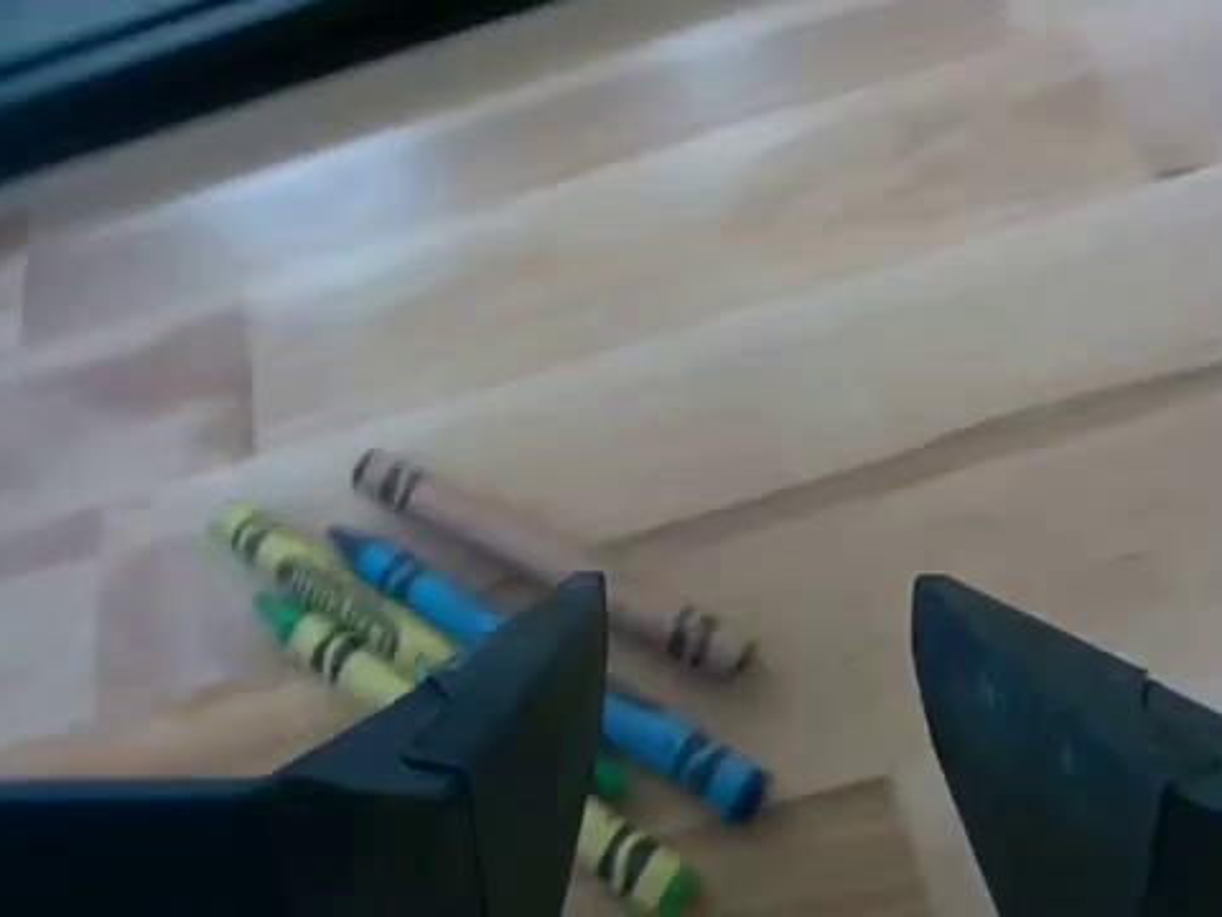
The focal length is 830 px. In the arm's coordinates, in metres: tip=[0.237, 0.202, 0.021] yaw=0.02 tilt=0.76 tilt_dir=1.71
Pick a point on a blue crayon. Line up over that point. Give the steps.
Blue crayon: pixel (655, 737)
Spot straight below the gripper: (770, 654)
Error right in the picture ≈ -0.018 m
Error up in the picture ≈ -0.014 m
Picture right, in the arm's axes = (cos(yaw), sin(yaw)) = (cos(0.02), sin(0.02)) = (1.000, 0.020)
Picture up, in the arm's axes = (-sin(yaw), cos(yaw)) = (-0.020, 1.000)
Move = error right · picture right + error up · picture up = -0.018 · (1.000, 0.020) + (-0.014) · (-0.020, 1.000) = (-0.018, -0.014) m
Target = tip + move = (0.237, 0.202) + (-0.018, -0.014) = (0.219, 0.188) m
Distance to move = √((-0.018)² + (-0.014)²) = 0.023 m
Already lined up (within 0.02 m)? 0.023 ≥ 0.02, so no
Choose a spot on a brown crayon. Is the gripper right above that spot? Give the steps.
Brown crayon: pixel (660, 620)
Spot straight below the gripper: (770, 654)
Error right in the picture ≈ -0.018 m
Error up in the picture ≈ 0.006 m
Picture right, in the arm's axes = (cos(yaw), sin(yaw)) = (cos(0.02), sin(0.02)) = (1.000, 0.020)
Picture up, in the arm's axes = (-sin(yaw), cos(yaw)) = (-0.020, 1.000)
Move = error right · picture right + error up · picture up = -0.018 · (1.000, 0.020) + 0.006 · (-0.020, 1.000) = (-0.018, 0.006) m
Target = tip + move = (0.237, 0.202) + (-0.018, 0.006) = (0.219, 0.208) m
Distance to move = √((-0.018)² + 0.006²) = 0.019 m
Lined up (within 0.02 m)? 0.019 < 0.02, so yes
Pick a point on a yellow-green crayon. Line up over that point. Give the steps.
Yellow-green crayon: pixel (327, 648)
Spot straight below the gripper: (770, 654)
Error right in the picture ≈ -0.078 m
Error up in the picture ≈ 0.003 m
Picture right, in the arm's axes = (cos(yaw), sin(yaw)) = (cos(0.02), sin(0.02)) = (1.000, 0.020)
Picture up, in the arm's axes = (-sin(yaw), cos(yaw)) = (-0.020, 1.000)
Move = error right · picture right + error up · picture up = -0.078 · (1.000, 0.020) + 0.003 · (-0.020, 1.000) = (-0.078, 0.001) m
Target = tip + move = (0.237, 0.202) + (-0.078, 0.001) = (0.159, 0.203) m
Distance to move = √((-0.078)² + 0.001²) = 0.078 m
Already lined up (within 0.02 m)? 0.078 ≥ 0.02, so no
